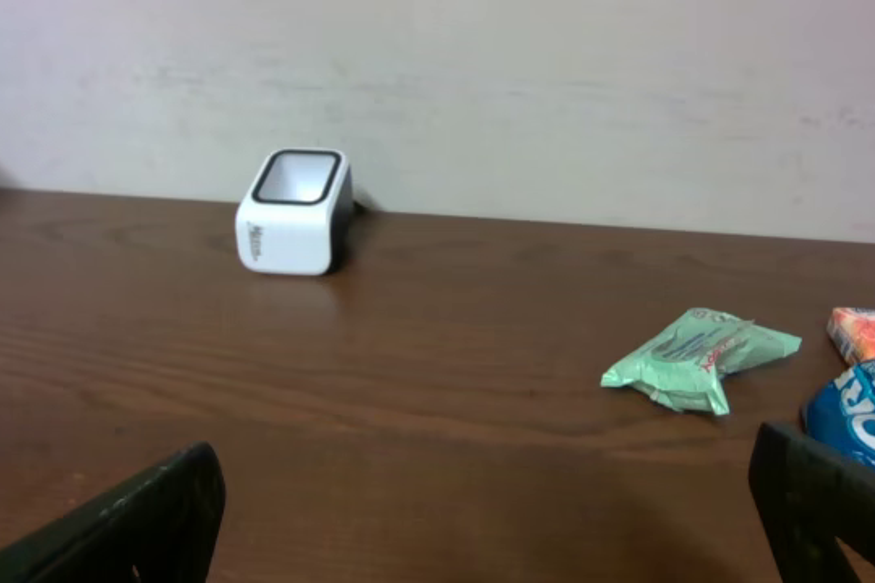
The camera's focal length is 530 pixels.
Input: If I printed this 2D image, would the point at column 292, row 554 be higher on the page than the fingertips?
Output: no
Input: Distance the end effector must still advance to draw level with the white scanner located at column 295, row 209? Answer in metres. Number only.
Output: 0.375
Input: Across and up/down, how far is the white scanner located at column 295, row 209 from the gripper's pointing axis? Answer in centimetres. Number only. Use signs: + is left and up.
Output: 15.8, -5.6
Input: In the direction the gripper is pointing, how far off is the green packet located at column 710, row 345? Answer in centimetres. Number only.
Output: 23.4
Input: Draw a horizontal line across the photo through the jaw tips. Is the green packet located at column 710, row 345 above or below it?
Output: above
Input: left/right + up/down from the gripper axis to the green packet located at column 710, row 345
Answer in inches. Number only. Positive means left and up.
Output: -6.2, -4.3
